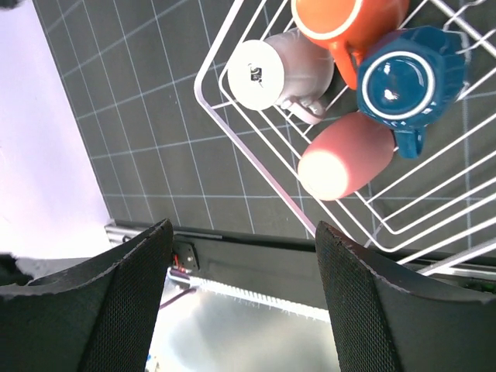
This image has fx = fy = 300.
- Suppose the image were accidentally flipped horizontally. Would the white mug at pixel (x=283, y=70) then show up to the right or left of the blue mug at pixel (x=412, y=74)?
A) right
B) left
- A
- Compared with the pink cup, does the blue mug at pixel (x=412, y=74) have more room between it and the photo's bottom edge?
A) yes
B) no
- A
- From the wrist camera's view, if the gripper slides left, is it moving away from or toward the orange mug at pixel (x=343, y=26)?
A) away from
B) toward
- A
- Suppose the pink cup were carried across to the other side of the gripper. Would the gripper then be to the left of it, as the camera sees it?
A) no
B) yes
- A
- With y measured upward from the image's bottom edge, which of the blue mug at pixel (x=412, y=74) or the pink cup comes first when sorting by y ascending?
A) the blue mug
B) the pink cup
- B
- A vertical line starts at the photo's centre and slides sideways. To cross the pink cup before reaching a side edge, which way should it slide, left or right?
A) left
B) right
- B
